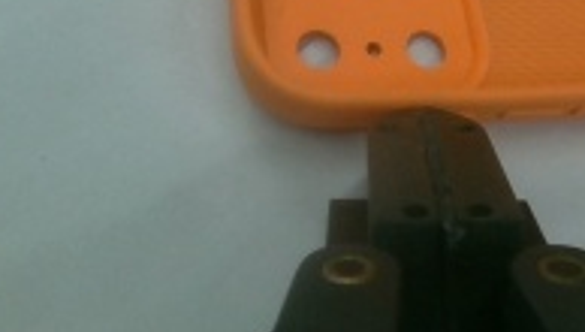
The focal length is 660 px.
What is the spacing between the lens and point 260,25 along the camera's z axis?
0.116 m

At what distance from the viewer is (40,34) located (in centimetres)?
11.5

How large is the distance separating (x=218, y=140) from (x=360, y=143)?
0.078 feet

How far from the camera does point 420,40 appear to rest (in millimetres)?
115

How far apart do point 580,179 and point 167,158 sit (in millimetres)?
74

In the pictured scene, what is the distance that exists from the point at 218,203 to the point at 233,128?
13 millimetres

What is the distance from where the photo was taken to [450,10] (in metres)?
0.116

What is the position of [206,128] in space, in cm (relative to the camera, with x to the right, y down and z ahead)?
(-1.4, -0.7, 11.3)

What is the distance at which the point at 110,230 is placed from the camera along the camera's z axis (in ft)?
0.348

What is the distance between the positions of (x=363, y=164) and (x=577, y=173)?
42 millimetres

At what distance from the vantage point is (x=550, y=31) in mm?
119

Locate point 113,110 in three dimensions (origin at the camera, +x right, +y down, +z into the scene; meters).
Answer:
(-0.029, -0.009, 0.112)

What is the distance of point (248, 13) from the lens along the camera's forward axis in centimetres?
10.8

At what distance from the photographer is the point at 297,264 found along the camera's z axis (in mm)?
107

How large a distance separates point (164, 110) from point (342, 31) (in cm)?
3.3

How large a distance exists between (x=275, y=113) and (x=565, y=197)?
5.5 cm

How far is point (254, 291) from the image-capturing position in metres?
0.106

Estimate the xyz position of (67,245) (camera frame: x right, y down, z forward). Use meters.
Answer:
(-0.034, 0.012, 0.105)
